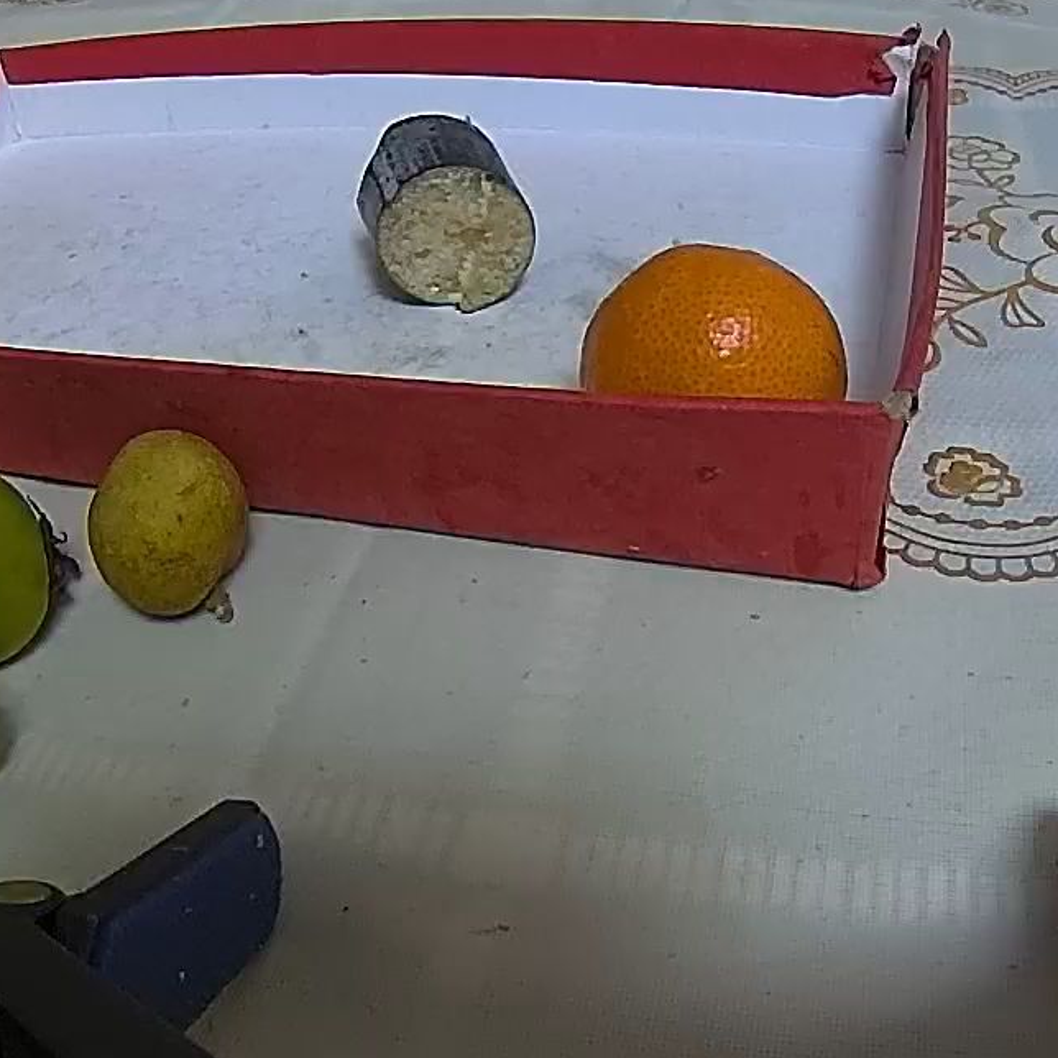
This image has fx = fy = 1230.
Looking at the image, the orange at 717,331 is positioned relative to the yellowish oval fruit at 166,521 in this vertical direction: up.
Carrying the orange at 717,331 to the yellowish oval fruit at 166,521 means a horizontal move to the left in the frame.
